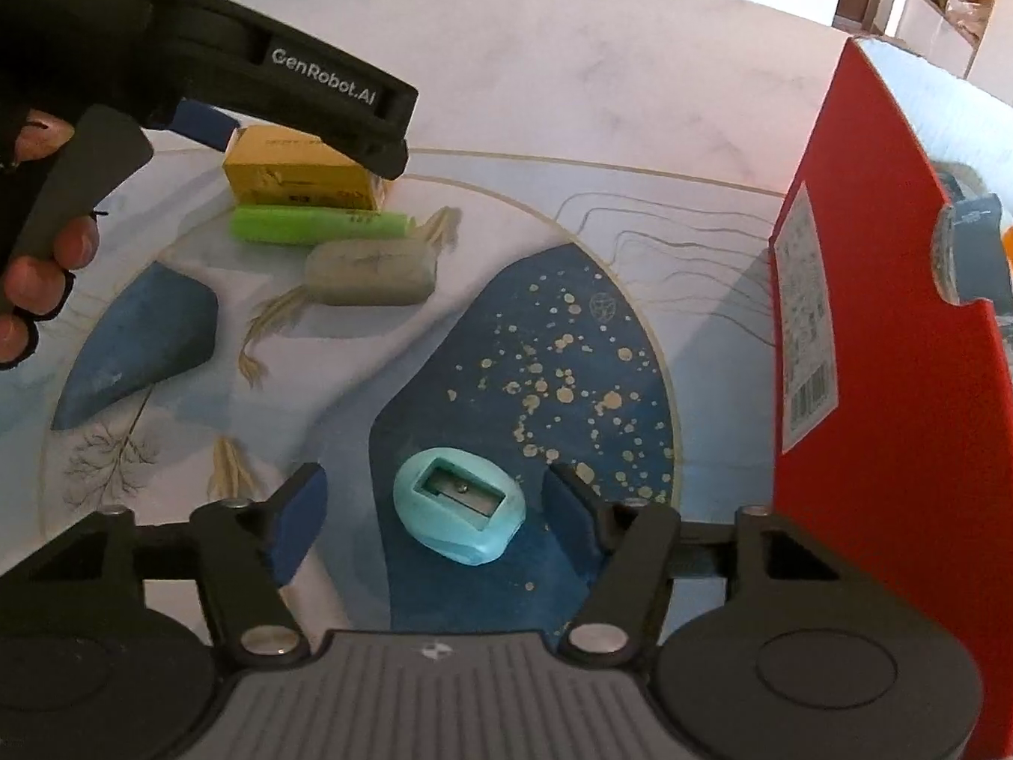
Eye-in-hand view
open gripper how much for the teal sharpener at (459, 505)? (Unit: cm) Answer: The teal sharpener at (459, 505): about 3.7 cm.
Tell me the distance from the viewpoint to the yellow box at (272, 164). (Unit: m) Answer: Depth: 0.223 m.
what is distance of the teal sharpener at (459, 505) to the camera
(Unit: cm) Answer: Maybe 14.9 cm.
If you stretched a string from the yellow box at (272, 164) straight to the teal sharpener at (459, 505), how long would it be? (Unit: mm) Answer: I get 160 mm.
